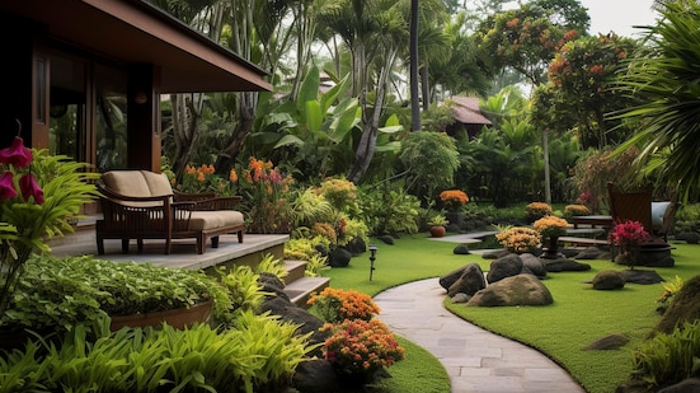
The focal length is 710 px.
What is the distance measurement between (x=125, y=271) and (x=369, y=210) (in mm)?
11803

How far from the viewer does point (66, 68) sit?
8.51 metres

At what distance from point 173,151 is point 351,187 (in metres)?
3.93

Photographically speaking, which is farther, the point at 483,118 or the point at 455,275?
the point at 483,118

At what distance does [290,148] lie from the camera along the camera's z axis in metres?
15.7

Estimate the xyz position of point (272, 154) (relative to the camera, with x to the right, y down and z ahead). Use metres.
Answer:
(-1.72, -0.93, 15.68)

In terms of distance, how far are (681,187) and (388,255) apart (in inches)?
324

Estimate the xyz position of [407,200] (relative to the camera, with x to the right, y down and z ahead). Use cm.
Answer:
(145, 10, 1791)

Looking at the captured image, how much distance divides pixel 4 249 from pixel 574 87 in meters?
16.3

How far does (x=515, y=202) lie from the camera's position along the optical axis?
80.0 feet

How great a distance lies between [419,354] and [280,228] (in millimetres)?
5486

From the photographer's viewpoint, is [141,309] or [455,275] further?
[455,275]

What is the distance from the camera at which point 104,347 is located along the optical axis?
12.3ft

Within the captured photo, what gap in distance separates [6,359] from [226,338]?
1183mm

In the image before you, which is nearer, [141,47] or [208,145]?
[141,47]

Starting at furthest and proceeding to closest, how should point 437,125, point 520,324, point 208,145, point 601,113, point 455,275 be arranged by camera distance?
1. point 437,125
2. point 601,113
3. point 208,145
4. point 455,275
5. point 520,324

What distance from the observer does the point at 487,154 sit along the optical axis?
78.0ft

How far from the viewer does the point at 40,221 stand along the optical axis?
3.62 meters

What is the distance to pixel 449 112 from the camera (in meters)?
22.9

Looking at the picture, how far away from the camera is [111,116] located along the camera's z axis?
379 inches

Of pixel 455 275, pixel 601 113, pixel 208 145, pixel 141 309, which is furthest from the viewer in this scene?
pixel 601 113

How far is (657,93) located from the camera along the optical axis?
5008mm

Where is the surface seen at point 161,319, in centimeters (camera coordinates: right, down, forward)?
(-119, 78, 448)
